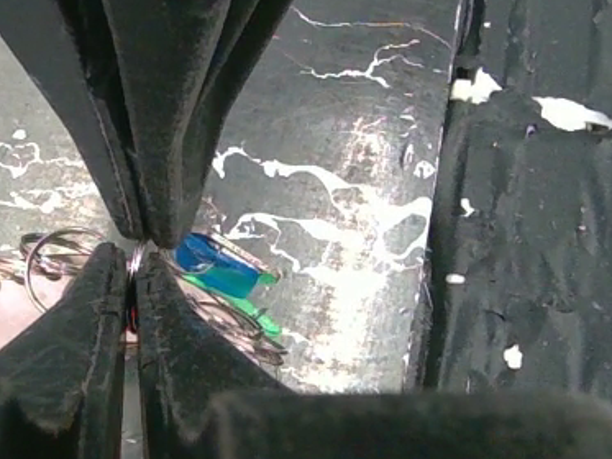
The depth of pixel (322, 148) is 0.256 metres.
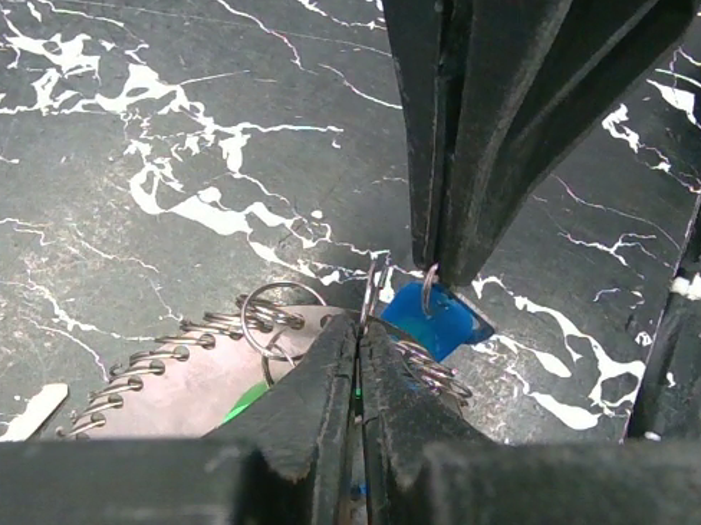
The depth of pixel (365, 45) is 0.293 metres.
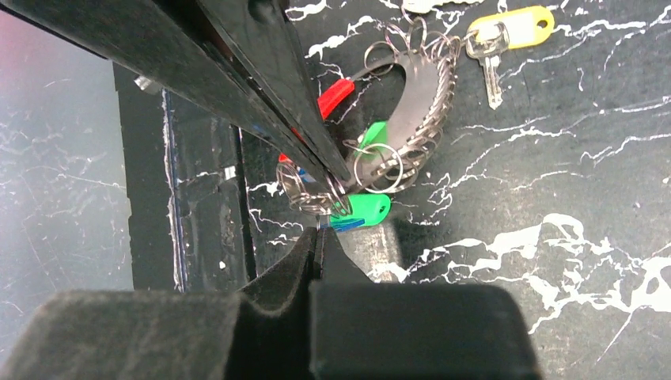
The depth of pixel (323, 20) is 0.257 metres.
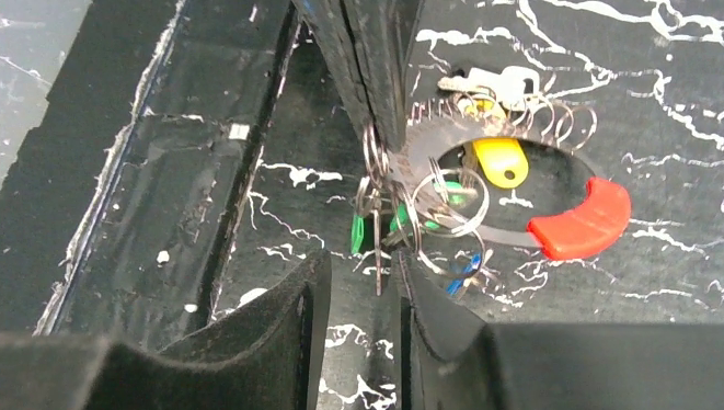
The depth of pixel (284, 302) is 0.098 metres.
